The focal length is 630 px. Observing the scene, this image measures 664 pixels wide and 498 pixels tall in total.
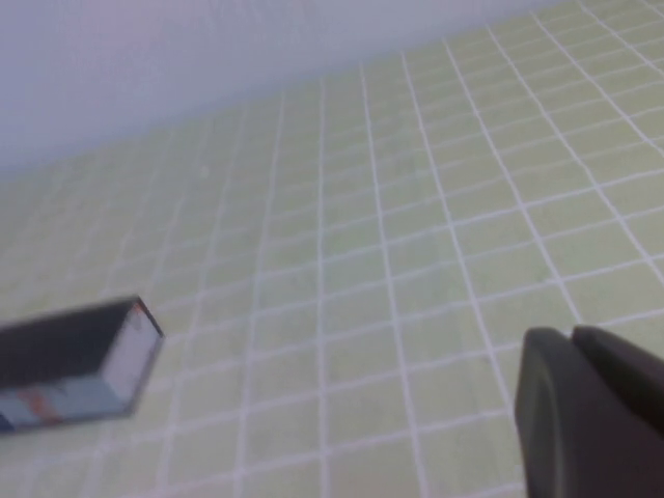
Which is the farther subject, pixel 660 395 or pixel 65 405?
pixel 65 405

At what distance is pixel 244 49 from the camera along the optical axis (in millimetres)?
726

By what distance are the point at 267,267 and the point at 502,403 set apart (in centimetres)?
21.9

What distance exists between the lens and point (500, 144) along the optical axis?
50.3 cm

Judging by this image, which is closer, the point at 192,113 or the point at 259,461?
the point at 259,461

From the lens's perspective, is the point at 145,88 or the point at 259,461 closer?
the point at 259,461

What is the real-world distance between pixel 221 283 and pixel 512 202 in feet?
0.72

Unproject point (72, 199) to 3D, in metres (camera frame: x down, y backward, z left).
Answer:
(-0.069, -0.701, 0.285)

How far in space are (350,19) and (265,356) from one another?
17.96 inches

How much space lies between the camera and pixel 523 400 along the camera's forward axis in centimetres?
11.9

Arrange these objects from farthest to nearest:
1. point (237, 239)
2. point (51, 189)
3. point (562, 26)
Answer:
1. point (51, 189)
2. point (562, 26)
3. point (237, 239)

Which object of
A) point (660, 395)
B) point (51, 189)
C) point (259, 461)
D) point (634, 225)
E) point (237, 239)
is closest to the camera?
point (660, 395)

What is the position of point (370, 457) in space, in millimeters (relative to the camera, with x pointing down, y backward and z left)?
(97, -314, -20)

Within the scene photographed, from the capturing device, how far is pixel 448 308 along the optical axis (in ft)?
1.24

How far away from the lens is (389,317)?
38.7 cm

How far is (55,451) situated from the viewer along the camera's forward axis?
15.59 inches

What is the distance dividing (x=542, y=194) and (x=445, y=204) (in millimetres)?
67

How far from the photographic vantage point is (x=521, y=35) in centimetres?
66.3

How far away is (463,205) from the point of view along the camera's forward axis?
0.45m

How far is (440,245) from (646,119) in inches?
7.35

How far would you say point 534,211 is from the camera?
422 mm

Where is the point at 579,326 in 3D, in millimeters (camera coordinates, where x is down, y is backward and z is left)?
(34, -333, -131)

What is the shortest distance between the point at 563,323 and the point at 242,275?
236 millimetres
